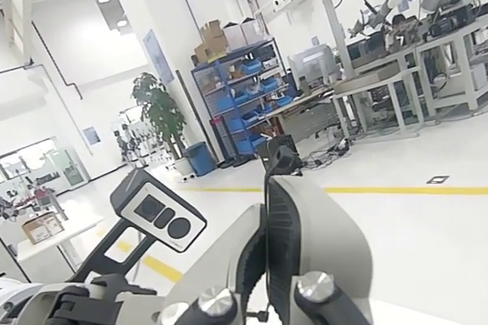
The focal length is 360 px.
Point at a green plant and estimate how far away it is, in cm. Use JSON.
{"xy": [152, 95], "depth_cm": 551.4}
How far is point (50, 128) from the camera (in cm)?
689.3
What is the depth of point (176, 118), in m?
5.63
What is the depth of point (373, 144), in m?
3.97
